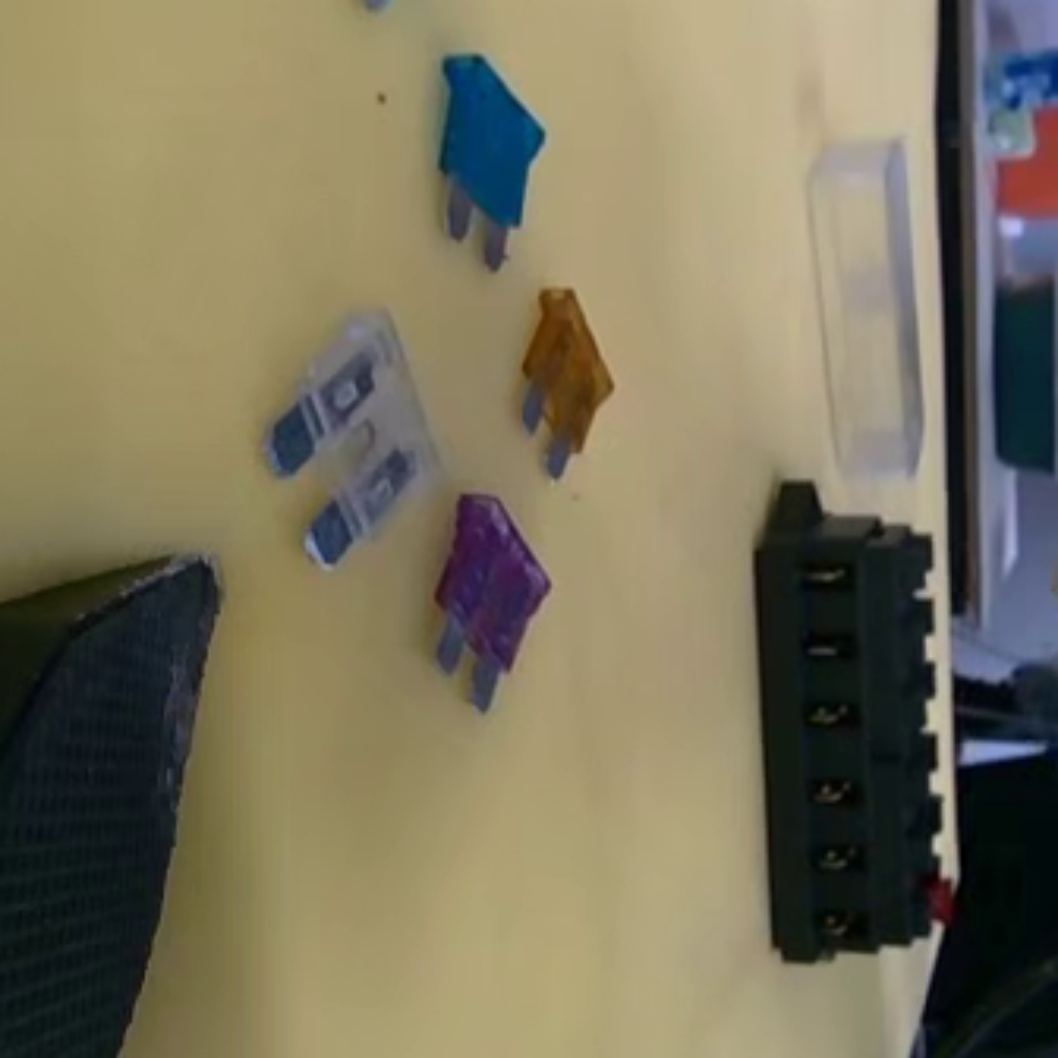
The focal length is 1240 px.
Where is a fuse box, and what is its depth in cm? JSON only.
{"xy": [848, 747], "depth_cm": 26.4}
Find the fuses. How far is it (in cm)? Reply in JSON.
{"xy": [489, 593], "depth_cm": 13.9}
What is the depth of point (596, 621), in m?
0.177
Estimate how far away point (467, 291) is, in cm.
14.0
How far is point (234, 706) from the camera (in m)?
0.100
